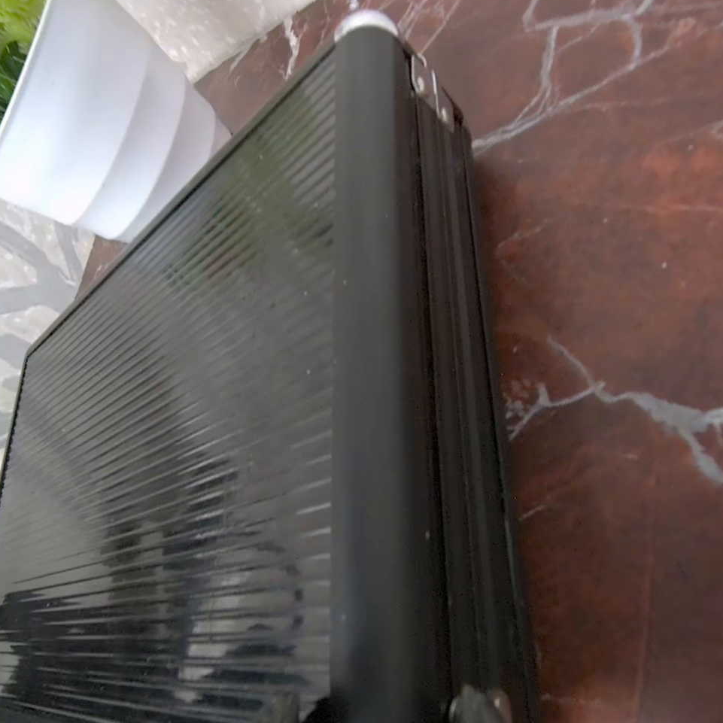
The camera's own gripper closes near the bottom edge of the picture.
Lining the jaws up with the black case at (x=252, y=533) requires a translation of 1.2 in to the left and 0.4 in up.
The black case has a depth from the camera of 4.9 in.
